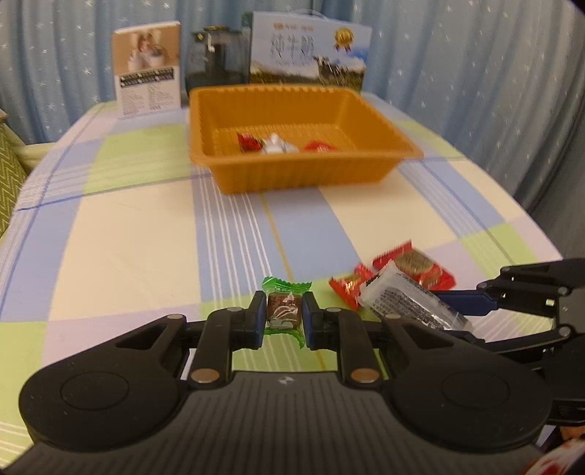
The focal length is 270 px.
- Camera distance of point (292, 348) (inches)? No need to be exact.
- 7 inches
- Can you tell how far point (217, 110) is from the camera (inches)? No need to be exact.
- 15 inches
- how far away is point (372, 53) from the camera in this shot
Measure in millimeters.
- 685 millimeters
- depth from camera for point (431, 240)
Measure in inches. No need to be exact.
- 11 inches
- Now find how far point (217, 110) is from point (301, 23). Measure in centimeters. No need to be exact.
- 28 centimeters
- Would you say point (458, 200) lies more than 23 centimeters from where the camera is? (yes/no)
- Yes
